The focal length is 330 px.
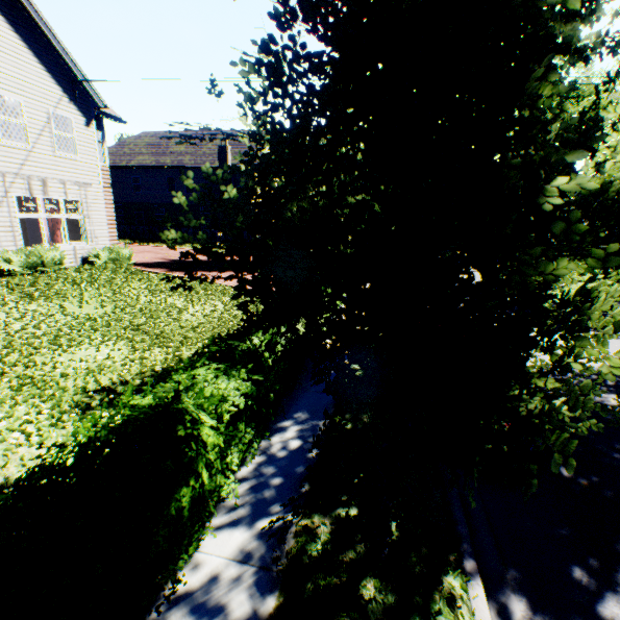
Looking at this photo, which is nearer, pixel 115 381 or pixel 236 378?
pixel 236 378

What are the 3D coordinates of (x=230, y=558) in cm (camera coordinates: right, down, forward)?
(-89, 280, 375)

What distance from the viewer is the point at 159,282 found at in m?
15.0

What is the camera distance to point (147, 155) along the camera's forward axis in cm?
3508

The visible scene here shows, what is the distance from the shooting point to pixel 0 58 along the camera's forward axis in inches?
454

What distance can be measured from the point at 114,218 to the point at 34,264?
5.75 metres

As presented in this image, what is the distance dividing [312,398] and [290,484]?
2460 millimetres

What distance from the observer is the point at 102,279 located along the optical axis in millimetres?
13001

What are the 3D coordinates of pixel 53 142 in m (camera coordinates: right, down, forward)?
(-10.04, -6.58, 13.46)

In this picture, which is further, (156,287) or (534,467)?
(156,287)

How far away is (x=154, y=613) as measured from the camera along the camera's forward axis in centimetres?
322

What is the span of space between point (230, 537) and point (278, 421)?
2.44m

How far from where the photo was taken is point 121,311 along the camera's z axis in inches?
425

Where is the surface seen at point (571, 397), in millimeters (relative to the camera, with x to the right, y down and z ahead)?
(962, 322, 1194)

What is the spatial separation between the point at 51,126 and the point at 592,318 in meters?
17.9

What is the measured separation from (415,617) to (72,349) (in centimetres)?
855

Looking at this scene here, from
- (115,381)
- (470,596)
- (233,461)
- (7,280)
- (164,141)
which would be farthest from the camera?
(164,141)

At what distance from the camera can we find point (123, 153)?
118ft

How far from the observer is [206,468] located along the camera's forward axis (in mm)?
4144

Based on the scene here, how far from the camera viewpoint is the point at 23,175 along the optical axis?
12490 mm

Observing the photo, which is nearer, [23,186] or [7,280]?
[7,280]

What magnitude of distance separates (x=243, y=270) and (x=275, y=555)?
325cm

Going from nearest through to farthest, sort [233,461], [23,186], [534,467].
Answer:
[534,467], [233,461], [23,186]
